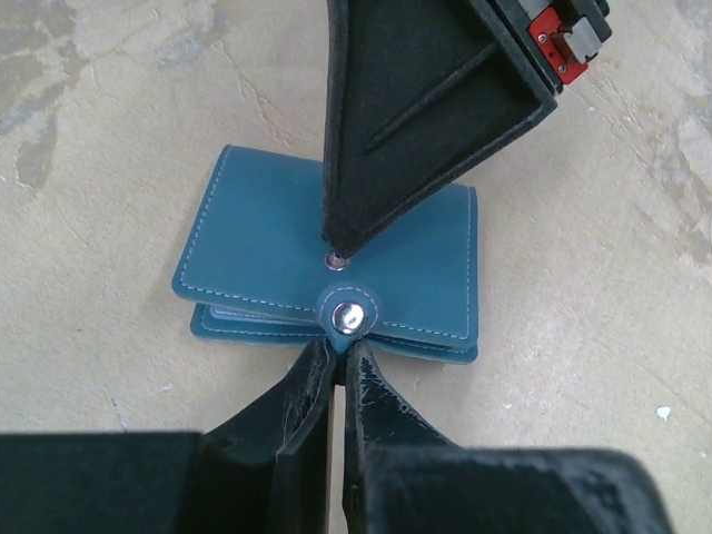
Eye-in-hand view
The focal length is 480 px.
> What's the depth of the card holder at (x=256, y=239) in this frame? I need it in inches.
approximately 6.6 inches
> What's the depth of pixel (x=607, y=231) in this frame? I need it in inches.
approximately 8.4 inches
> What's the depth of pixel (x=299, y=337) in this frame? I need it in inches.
approximately 6.7 inches
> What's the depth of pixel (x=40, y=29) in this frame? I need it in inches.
approximately 8.3 inches
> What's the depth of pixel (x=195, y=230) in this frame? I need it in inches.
approximately 6.5 inches
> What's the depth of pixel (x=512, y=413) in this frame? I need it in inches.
approximately 7.3 inches
